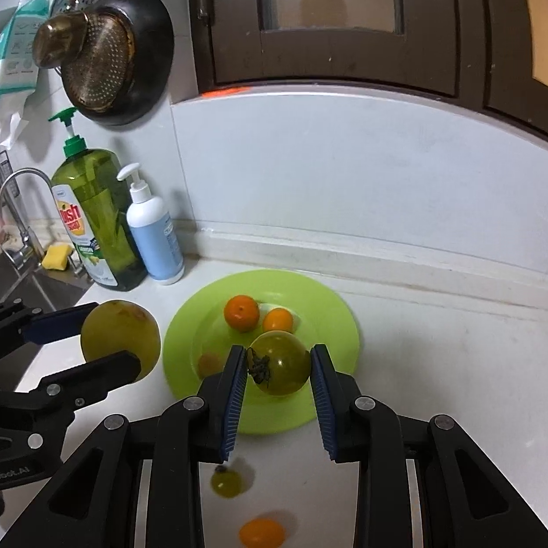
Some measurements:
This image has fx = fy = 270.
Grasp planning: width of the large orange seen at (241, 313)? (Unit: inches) about 1.6 in
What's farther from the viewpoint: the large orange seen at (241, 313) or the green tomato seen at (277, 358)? the large orange
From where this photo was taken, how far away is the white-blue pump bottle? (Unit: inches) about 12.3 in
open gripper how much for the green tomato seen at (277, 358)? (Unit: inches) about 1.0 in
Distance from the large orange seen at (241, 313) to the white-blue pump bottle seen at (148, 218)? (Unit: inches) about 6.8 in
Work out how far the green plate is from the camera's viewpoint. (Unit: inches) about 12.3 in
